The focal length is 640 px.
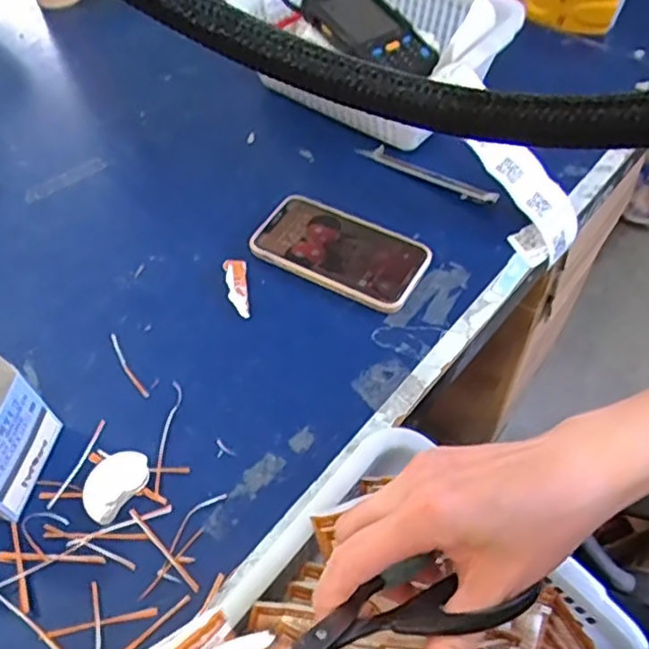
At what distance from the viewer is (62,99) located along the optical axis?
0.76m

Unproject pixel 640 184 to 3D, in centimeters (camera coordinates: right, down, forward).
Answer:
(72.9, -32.3, 148.7)

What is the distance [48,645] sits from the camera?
40.0 centimetres

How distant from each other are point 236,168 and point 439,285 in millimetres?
254

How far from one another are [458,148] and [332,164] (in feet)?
0.43

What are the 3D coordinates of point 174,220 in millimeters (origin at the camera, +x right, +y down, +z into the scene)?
(-144, -100, 618)

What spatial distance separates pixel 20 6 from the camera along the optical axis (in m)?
0.87

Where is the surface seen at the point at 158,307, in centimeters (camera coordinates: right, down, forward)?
(-14.3, -1.5, 55.5)

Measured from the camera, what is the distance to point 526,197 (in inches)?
22.38

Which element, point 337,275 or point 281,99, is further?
point 281,99

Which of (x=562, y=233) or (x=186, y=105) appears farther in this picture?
(x=186, y=105)

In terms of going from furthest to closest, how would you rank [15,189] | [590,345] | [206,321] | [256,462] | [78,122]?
1. [590,345]
2. [78,122]
3. [15,189]
4. [206,321]
5. [256,462]

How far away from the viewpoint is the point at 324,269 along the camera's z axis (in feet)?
1.84

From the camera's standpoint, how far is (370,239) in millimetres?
576

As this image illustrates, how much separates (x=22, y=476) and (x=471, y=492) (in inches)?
12.58

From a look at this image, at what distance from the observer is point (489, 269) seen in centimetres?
56.1

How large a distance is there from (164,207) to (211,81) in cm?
21.3

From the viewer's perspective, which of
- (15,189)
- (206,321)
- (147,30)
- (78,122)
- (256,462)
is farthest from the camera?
(147,30)

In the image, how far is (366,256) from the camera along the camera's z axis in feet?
1.85

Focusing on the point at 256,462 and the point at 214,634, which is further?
the point at 256,462

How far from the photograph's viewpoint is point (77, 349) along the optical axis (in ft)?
1.74

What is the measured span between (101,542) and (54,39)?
0.72 meters

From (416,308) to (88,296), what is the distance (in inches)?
11.28
